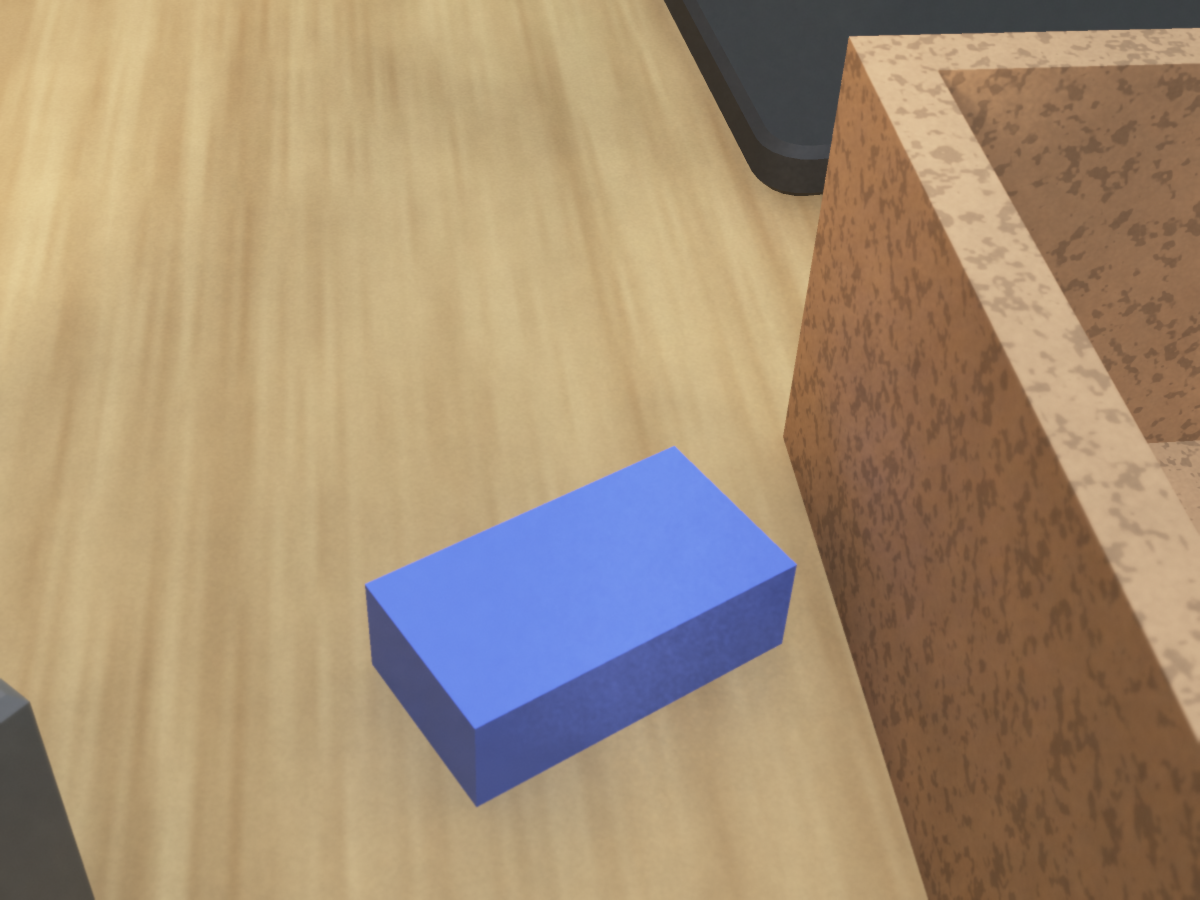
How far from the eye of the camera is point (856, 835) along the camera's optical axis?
209 mm

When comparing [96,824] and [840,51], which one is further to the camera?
[840,51]

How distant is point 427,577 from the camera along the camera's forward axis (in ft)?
0.71

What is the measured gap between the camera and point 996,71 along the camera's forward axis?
0.694ft

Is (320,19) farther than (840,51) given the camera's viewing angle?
Yes

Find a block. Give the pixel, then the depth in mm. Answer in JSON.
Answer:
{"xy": [576, 620], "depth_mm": 212}

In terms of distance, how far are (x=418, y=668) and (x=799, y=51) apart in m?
0.19

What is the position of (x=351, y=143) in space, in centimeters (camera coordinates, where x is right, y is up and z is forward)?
(-5.2, 6.4, 32.9)

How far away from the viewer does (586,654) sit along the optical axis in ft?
0.68

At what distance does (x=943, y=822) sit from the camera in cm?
19.5

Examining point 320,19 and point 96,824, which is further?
point 320,19

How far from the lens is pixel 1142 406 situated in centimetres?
25.9

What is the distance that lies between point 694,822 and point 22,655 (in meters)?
0.10

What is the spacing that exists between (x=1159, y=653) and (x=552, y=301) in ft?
0.56

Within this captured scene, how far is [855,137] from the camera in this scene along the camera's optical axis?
0.708 feet

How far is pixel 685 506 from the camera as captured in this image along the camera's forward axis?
0.23 metres

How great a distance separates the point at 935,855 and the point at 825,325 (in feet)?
0.26

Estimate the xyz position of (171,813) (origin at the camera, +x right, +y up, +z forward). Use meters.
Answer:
(-0.057, -0.048, 0.207)
